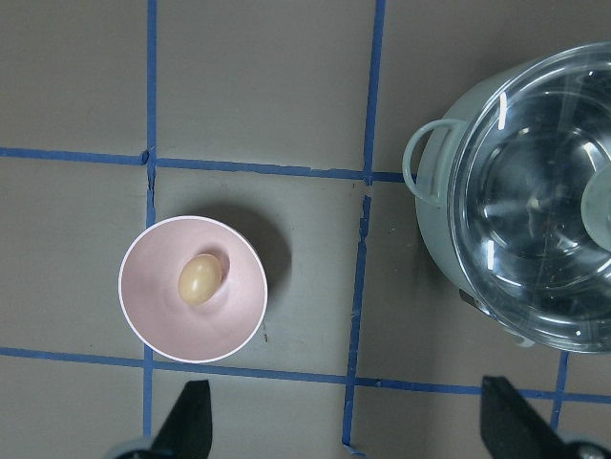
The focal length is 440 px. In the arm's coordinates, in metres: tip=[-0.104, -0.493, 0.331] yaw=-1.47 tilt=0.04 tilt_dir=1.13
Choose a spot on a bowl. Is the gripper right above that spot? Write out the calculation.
Bowl: pixel (154, 315)
Spot straight below the gripper: (331, 254)
Gap right in the picture ≈ -0.191 m
Gap up in the picture ≈ -0.058 m
Picture right, in the arm's axes = (cos(yaw), sin(yaw)) = (cos(-1.47), sin(-1.47)) = (0.101, -0.995)
Picture up, in the arm's axes = (-sin(yaw), cos(yaw)) = (0.995, 0.101)
Move = gap right × picture right + gap up × picture up = -0.191 × (0.101, -0.995) + (-0.058) × (0.995, 0.101) = (-0.077, 0.184) m
New position = tip + move = (-0.104, -0.493) + (-0.077, 0.184) = (-0.181, -0.309) m
Length of the move = √((-0.077)² + 0.184²) = 0.199 m
Lined up (within 0.02 m)? 0.199 ≥ 0.02, so no
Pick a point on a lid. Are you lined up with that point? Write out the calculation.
Lid: pixel (534, 210)
Spot straight below the gripper: (331, 254)
Gap right in the picture ≈ 0.204 m
Gap up in the picture ≈ 0.047 m
Picture right, in the arm's axes = (cos(yaw), sin(yaw)) = (cos(-1.47), sin(-1.47)) = (0.101, -0.995)
Picture up, in the arm's axes = (-sin(yaw), cos(yaw)) = (0.995, 0.101)
Move = gap right × picture right + gap up × picture up = 0.204 × (0.101, -0.995) + 0.047 × (0.995, 0.101) = (0.067, -0.198) m
New position = tip + move = (-0.104, -0.493) + (0.067, -0.198) = (-0.037, -0.691) m
Length of the move = √(0.067² + (-0.198)²) = 0.209 m
Lined up (within 0.02 m)? 0.209 ≥ 0.02, so no
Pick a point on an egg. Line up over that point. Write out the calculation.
Egg: pixel (199, 279)
Spot straight below the gripper: (331, 254)
Gap right in the picture ≈ -0.143 m
Gap up in the picture ≈ -0.022 m
Picture right, in the arm's axes = (cos(yaw), sin(yaw)) = (cos(-1.47), sin(-1.47)) = (0.101, -0.995)
Picture up, in the arm's axes = (-sin(yaw), cos(yaw)) = (0.995, 0.101)
Move = gap right × picture right + gap up × picture up = -0.143 × (0.101, -0.995) + (-0.022) × (0.995, 0.101) = (-0.036, 0.140) m
New position = tip + move = (-0.104, -0.493) + (-0.036, 0.140) = (-0.140, -0.353) m
Length of the move = √((-0.036)² + 0.140²) = 0.145 m
Lined up to begin with (within 0.02 m)? 0.145 ≥ 0.02, so no
